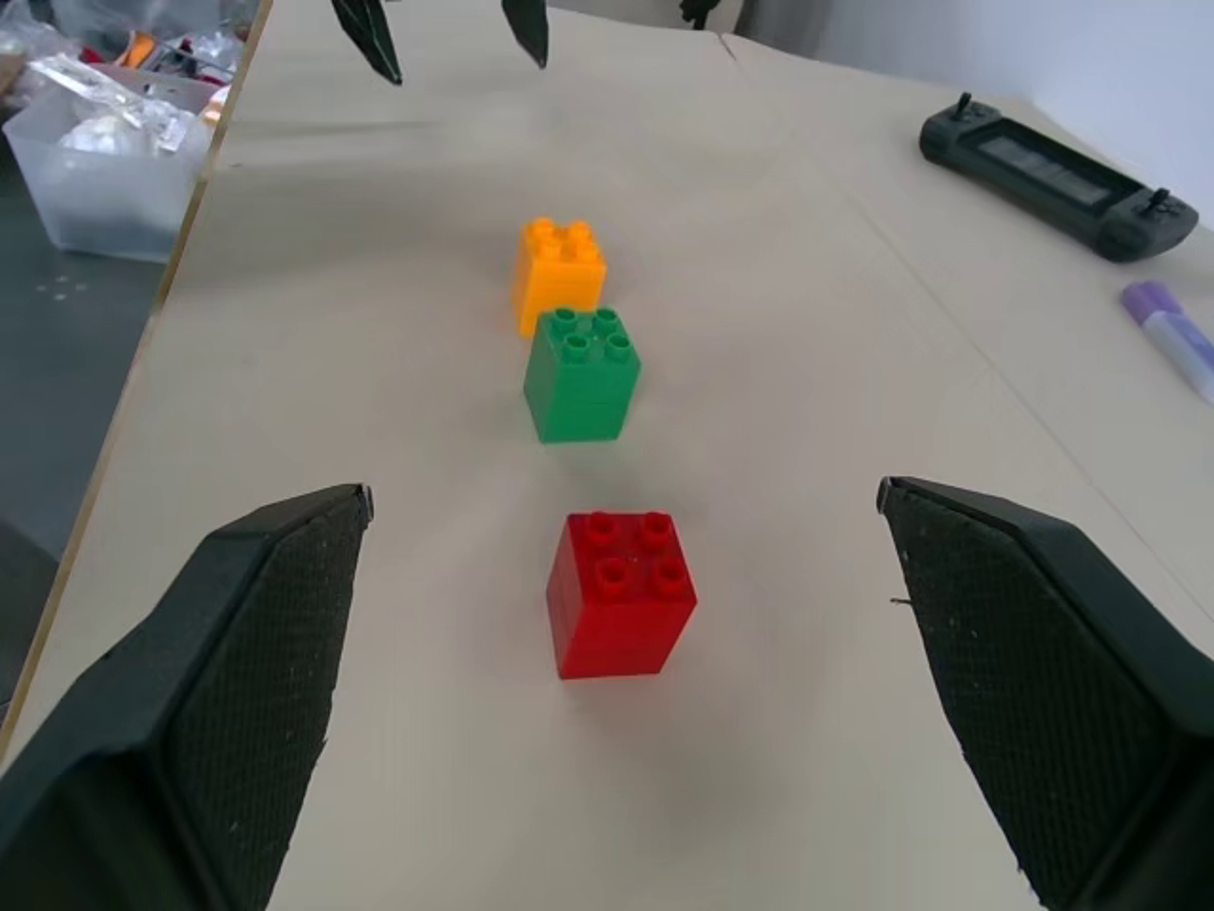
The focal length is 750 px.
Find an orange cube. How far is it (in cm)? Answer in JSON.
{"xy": [562, 270], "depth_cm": 30.7}
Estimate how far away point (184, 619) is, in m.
0.06
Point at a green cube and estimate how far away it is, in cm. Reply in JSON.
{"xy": [583, 369], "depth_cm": 26.3}
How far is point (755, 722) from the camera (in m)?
0.22
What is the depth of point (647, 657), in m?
0.22
